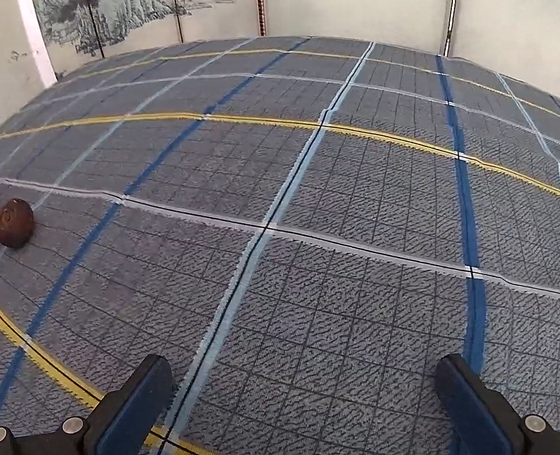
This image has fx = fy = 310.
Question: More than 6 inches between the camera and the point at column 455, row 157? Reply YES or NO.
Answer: YES

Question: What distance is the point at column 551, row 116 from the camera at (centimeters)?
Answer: 27.3 centimeters or so.

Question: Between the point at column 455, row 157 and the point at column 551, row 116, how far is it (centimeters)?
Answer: roughly 25.7 centimeters

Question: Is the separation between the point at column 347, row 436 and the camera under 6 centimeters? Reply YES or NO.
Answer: NO

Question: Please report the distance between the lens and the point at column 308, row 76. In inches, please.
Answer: Roughly 12.3 inches from the viewpoint.

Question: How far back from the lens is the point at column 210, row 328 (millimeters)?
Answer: Somewhere near 123 millimeters.

